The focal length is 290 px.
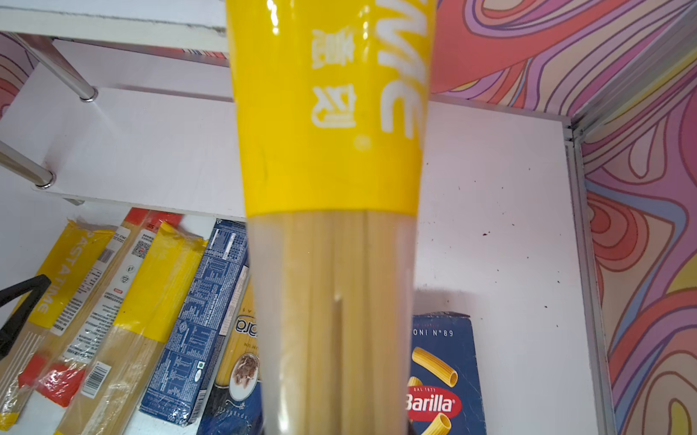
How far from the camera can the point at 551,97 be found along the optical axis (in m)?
0.609

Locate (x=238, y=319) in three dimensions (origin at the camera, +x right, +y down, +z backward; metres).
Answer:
(-0.165, 0.143, -0.416)

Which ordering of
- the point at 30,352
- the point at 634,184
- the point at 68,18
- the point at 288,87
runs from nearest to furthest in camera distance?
the point at 288,87
the point at 68,18
the point at 30,352
the point at 634,184

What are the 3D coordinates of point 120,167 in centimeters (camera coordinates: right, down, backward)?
(-36.5, -7.5, -44.1)

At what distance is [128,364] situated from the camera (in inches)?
14.86

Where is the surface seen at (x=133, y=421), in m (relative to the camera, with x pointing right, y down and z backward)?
(-0.302, 0.268, -0.377)

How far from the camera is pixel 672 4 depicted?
1.477 ft

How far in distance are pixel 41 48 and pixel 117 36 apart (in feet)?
1.317

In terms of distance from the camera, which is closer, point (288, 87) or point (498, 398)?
point (288, 87)

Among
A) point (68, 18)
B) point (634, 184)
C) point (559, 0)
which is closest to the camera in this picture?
point (68, 18)

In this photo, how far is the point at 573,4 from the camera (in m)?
0.470

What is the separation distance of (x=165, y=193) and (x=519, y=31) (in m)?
0.635

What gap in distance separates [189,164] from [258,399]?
0.346 meters

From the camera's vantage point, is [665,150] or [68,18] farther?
[665,150]

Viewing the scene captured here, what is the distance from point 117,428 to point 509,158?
2.464ft

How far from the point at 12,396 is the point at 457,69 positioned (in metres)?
0.869

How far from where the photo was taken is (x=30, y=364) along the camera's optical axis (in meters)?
0.358

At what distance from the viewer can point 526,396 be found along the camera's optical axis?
0.425 metres

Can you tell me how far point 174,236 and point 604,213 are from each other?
2.487 ft

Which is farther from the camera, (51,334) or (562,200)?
(562,200)

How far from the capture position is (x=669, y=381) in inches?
15.88

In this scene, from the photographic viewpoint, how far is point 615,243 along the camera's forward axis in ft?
1.714

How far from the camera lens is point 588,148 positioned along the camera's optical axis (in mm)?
627
